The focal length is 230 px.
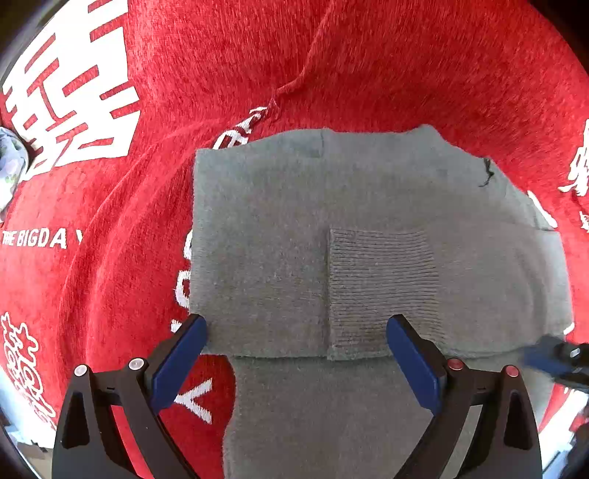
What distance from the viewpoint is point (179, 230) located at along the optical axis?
159 mm

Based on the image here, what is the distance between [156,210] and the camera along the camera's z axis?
15.5 centimetres

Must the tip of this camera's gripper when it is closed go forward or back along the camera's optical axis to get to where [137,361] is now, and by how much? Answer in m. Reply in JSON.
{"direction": "back", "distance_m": 0.066}

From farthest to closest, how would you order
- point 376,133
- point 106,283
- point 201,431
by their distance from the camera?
1. point 376,133
2. point 106,283
3. point 201,431

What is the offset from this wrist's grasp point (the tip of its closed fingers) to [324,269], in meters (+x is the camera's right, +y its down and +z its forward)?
(0.018, -0.024, 0.007)

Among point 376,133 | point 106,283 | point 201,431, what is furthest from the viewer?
point 376,133

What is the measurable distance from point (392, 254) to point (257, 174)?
0.111 metres

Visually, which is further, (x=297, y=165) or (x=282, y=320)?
(x=297, y=165)

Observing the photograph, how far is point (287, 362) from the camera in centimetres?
12.1

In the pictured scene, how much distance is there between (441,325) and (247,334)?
126 millimetres

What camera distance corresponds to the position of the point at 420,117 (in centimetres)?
18.5

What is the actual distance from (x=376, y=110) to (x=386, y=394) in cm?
24.8

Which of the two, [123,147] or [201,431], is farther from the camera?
[123,147]

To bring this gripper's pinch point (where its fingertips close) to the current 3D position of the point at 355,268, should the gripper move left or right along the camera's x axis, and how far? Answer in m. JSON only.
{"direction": "right", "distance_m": 0.037}

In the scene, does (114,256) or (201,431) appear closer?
(201,431)

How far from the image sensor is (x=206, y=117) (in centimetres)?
21.1

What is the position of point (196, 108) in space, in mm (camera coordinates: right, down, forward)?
(-115, -165, 209)

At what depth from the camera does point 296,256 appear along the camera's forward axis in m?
0.139

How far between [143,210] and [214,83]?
0.150 meters

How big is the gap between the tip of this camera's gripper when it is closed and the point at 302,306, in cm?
0.5

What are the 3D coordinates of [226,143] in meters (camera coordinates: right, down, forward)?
(-0.061, -0.094, 0.178)

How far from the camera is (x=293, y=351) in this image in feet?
0.392

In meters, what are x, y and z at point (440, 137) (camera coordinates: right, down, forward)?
(0.154, -0.121, 0.185)

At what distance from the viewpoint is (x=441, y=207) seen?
0.162 meters

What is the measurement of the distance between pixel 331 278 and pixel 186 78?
0.245m

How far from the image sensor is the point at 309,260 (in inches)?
5.45

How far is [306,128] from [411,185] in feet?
0.369
